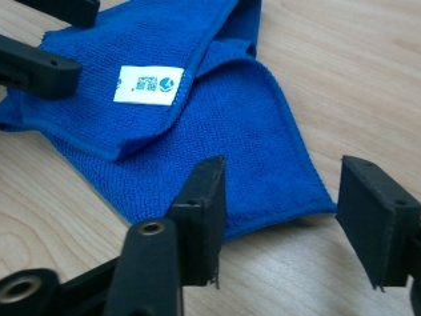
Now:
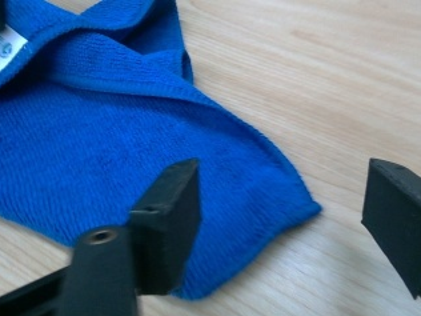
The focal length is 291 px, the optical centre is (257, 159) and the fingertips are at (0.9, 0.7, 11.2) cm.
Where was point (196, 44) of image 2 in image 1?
[292, 47]
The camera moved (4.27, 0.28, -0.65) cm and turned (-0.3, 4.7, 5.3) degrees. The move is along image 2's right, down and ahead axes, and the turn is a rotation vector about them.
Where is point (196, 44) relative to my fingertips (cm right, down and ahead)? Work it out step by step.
In image 1: (292, 47)
Lens distortion: small
With the camera's turn undone = (292, 47) rotated by (0.3, -4.7, -5.3) degrees = (258, 44)
Shift in x = 258 − 196 = 62 px
Pixels from centre = 258 − 257 = 1 px
Depth = (focal length × move right − pixels from centre × move ahead) ÷ shift = (291 × 4.27 − 1 × (-0.65)) ÷ 62 = (1242.57 − (-0.65)) ÷ 62 = 1243.22 ÷ 62 = 20.1 cm
Right of the camera = (x − centre x) × depth ÷ focal length = (196 − 257) × 20.1 ÷ 291 = -4.2 cm
Down from the camera = (y − centre y) × depth ÷ focal length = (44 − 159) × 20.1 ÷ 291 = -7.9 cm
Offset = (right, down, depth) − fingertips = (-4.2, -7.9, 20.1) − (0.9, 0.7, 11.2) = (-5.1, -8.6, 8.9) cm
Between the fingers? no
